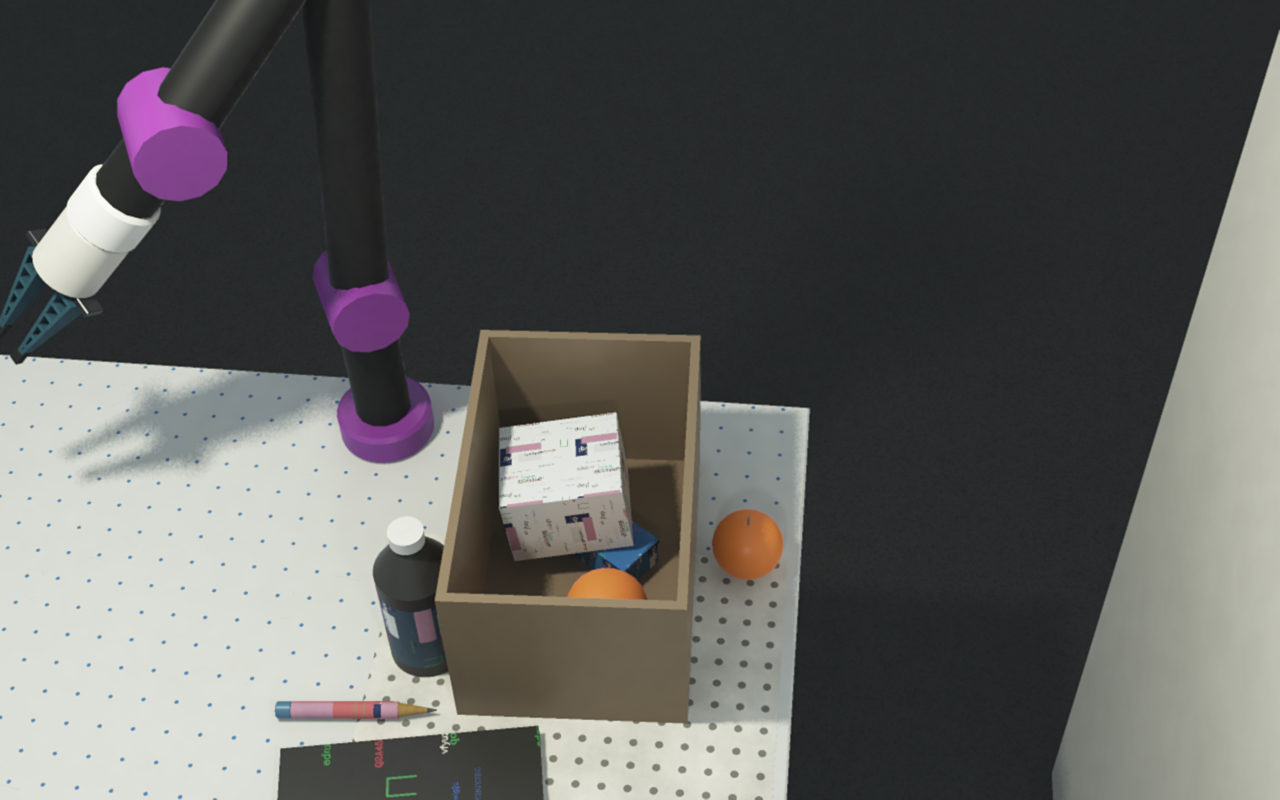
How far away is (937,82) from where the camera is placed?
3150 mm

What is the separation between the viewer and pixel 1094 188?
9.656ft

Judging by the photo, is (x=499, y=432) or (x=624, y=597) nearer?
(x=624, y=597)

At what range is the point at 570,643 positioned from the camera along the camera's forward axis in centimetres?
138.7

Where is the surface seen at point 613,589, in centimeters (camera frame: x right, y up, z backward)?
(-2.3, -16.3, -146.5)

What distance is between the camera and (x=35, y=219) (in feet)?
9.70

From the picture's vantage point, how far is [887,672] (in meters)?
2.30

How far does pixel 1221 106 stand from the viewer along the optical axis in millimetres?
3083

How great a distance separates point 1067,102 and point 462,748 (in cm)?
207.5

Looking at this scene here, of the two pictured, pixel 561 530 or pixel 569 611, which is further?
pixel 561 530

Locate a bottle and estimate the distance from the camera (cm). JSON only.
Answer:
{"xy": [411, 598], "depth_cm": 141.9}

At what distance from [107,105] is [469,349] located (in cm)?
96.1

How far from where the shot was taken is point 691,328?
8.996ft

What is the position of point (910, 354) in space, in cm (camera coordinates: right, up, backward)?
(42.7, 7.2, -269.2)

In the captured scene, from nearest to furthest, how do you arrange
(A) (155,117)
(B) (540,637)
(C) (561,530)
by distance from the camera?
(A) (155,117) → (B) (540,637) → (C) (561,530)

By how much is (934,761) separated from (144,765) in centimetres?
111.3

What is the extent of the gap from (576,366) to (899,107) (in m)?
1.70

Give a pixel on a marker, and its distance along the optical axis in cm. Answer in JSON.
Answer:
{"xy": [346, 710], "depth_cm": 146.9}

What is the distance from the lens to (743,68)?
3192 mm
